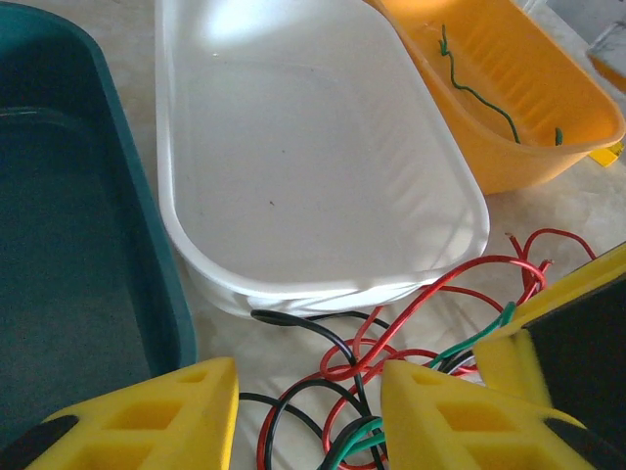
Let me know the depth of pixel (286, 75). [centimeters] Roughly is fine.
roughly 32 cm
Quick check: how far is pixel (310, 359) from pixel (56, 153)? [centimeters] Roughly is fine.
roughly 19 cm
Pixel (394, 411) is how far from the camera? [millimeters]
roughly 82 mm
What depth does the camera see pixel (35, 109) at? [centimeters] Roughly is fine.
roughly 23 cm
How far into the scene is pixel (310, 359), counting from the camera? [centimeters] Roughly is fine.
roughly 20 cm
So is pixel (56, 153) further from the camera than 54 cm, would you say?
no
